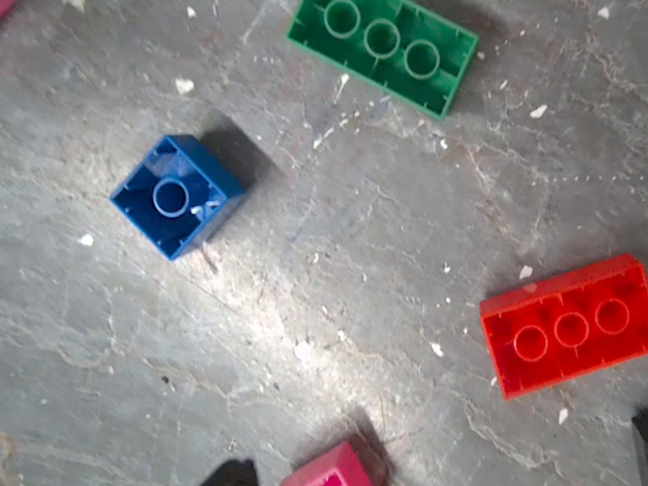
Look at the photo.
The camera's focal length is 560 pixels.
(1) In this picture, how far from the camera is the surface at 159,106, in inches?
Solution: about 9.8 inches
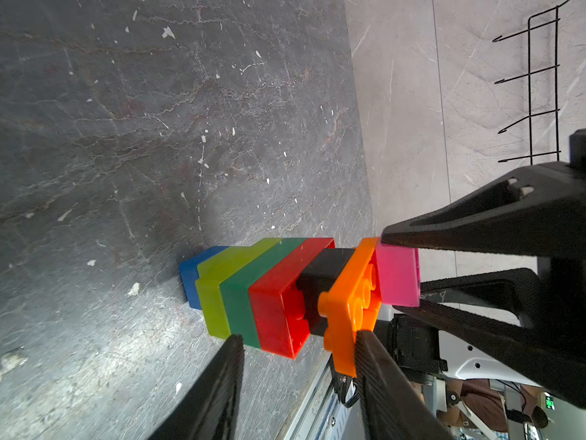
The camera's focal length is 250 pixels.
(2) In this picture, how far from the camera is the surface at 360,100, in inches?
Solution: about 24.8 inches
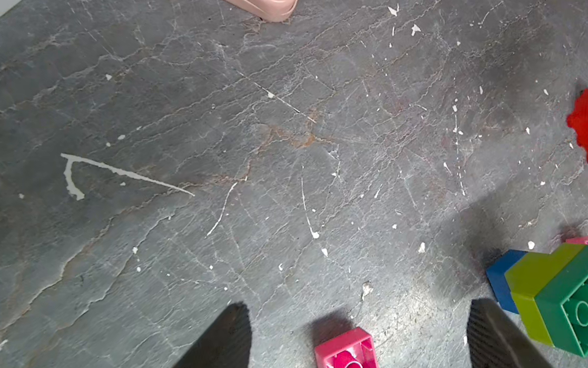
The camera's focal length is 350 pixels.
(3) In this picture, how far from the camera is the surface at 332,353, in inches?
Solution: about 8.5 inches
